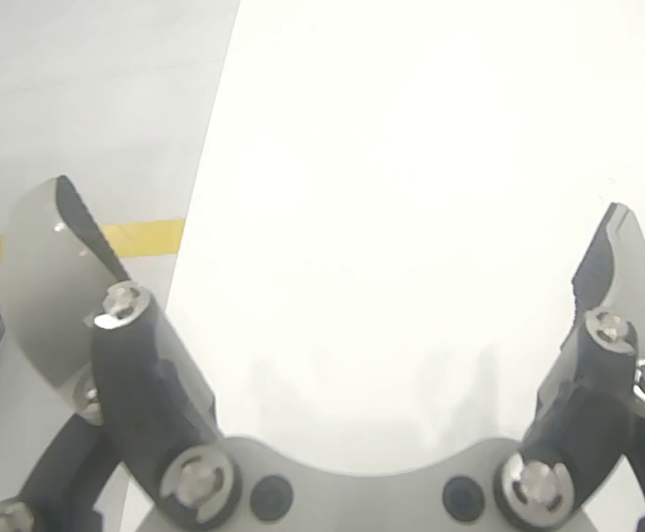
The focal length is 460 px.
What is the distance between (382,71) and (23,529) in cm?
37.3

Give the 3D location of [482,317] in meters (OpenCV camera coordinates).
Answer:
(0.094, 0.031, 0.267)

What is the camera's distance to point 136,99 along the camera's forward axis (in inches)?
60.18

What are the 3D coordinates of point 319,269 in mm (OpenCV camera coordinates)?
(-2, 2, 308)

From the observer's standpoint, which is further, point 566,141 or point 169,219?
point 169,219

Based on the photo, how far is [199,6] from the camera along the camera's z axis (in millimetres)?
1688

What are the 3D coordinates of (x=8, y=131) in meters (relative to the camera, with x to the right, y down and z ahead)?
(-1.118, -0.473, 1.637)

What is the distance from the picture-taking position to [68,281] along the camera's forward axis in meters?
0.09

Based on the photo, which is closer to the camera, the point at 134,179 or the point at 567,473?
the point at 567,473

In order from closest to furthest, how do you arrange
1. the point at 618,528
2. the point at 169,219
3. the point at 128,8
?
the point at 618,528 < the point at 169,219 < the point at 128,8

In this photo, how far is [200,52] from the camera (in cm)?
155.8

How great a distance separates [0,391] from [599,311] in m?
1.45

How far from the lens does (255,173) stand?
358 mm

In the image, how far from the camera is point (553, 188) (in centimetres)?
28.6

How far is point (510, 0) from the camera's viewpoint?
0.37m

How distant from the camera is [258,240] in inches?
13.00

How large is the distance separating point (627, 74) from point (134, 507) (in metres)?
0.44

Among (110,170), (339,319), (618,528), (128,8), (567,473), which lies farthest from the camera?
(128,8)

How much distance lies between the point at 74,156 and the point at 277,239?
1429 millimetres

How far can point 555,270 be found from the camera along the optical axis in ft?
0.87

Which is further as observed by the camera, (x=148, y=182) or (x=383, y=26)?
(x=148, y=182)

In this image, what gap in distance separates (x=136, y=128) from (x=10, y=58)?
0.92m

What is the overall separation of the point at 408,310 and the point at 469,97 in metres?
0.18
